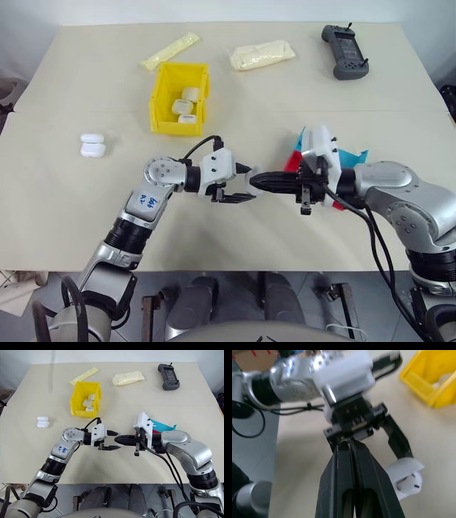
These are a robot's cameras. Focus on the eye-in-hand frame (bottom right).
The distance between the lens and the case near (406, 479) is 124 mm.
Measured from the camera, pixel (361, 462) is 67 mm away.
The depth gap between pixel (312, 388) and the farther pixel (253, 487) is 111 mm.
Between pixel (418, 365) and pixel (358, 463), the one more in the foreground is pixel (358, 463).
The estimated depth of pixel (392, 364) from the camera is 143 mm.
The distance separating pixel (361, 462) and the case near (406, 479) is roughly 81 mm.
